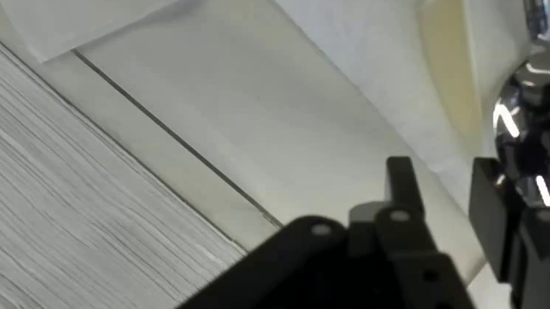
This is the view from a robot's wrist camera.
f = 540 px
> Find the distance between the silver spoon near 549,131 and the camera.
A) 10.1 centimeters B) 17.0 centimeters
B) 17.0 centimeters
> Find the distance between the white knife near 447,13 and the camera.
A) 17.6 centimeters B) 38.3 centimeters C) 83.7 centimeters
A) 17.6 centimeters
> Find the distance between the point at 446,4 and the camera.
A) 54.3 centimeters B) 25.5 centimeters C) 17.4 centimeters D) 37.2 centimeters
C) 17.4 centimeters
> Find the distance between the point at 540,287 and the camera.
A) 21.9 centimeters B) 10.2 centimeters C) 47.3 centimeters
B) 10.2 centimeters
